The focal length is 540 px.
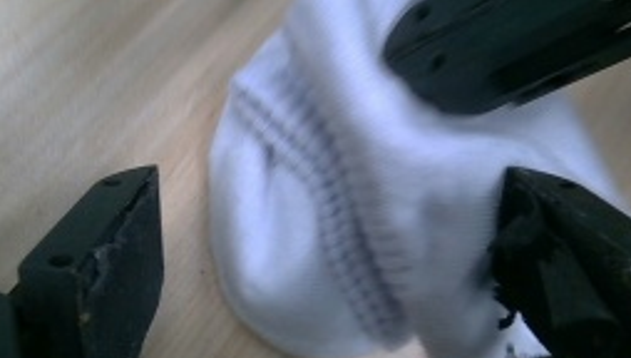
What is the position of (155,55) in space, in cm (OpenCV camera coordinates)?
(-3.8, -2.9, 12.5)

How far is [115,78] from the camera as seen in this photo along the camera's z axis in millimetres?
121

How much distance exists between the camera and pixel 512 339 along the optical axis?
0.312ft

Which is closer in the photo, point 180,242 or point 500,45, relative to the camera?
point 500,45

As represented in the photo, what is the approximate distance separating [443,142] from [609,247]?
1.09 inches

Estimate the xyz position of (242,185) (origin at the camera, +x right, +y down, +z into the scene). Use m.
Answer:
(-0.015, 0.001, 0.106)

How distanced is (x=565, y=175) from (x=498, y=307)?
0.027 metres

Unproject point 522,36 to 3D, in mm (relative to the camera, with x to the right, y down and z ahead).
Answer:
(35, -24, 92)

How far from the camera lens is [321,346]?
0.120 meters

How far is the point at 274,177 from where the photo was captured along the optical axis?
0.104 metres

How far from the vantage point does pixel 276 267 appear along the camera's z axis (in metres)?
0.111

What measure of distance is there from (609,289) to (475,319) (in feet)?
0.086

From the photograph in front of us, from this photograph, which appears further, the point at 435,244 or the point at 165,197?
the point at 165,197

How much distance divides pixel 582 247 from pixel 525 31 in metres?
0.038

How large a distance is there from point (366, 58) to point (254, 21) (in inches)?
2.31

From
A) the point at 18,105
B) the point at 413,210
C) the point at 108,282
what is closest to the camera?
the point at 108,282

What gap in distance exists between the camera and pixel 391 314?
0.102 metres

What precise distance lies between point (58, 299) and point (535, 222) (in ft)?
0.221

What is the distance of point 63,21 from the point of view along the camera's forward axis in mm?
119

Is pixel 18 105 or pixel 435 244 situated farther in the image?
pixel 18 105

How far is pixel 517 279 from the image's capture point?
87 millimetres

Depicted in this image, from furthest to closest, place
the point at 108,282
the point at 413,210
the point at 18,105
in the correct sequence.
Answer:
the point at 18,105 > the point at 413,210 > the point at 108,282

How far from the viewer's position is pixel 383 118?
0.279 ft
